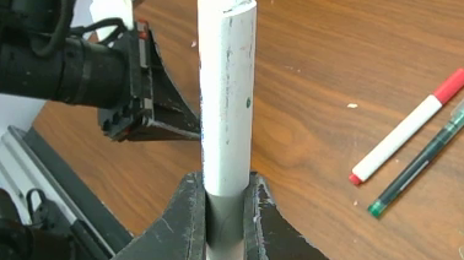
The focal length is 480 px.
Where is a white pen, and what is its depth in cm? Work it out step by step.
Pixel: (227, 82)
Opposite edges: (200, 91), (253, 91)
Apparent size = 253 − 200 = 53 px
True size ≈ 1.2 cm
Depth = focal length × true size / apparent size = 480 × 1.2 / 53 = 10.9 cm
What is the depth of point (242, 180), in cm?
12.8
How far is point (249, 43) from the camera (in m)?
0.105
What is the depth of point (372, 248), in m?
0.367
